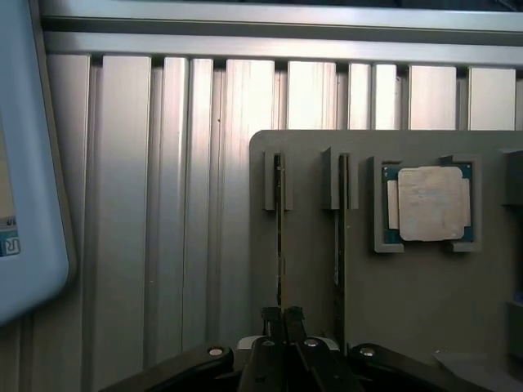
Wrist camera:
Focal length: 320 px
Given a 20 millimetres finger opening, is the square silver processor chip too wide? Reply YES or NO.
YES
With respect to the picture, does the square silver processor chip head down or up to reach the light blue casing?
down
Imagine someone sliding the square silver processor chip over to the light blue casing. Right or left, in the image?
left
